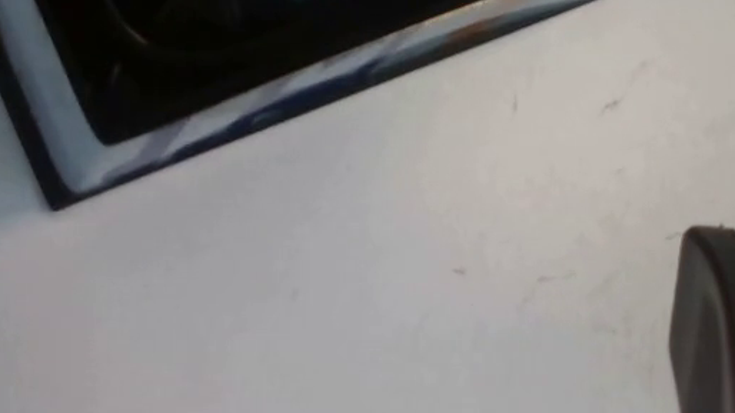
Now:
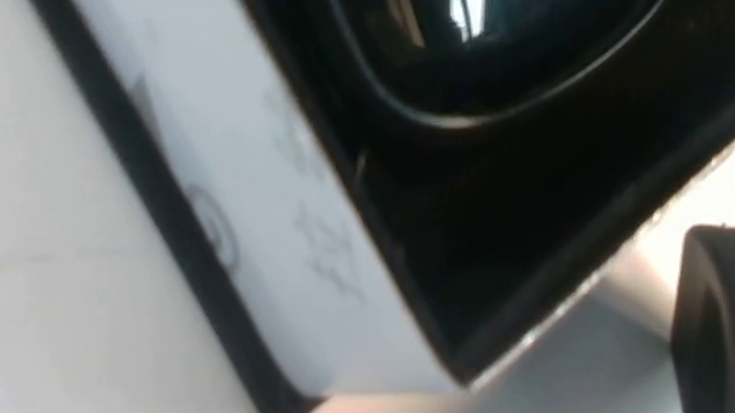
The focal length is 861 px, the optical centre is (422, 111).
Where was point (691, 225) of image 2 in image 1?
[373, 109]
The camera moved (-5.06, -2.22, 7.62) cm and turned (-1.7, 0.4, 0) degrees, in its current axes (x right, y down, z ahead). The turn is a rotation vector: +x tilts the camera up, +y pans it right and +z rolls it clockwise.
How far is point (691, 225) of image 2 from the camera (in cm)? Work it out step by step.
In image 1: (373, 109)
Lens distortion: small
With the camera's turn undone = (373, 109) rotated by (1.7, -0.4, 0) degrees = (367, 83)
Shift in x = 367 - 691 = -324 px
Pixels from centre = 367 - 422 = -55 px
Depth = (focal length * move right - pixels from centre * move ahead) / shift = (861 * (-5.06) - (-55) * 7.62) / (-324) = (-4356.66 - (-419.1)) / (-324) = -3937.56 / (-324) = 12.2 cm
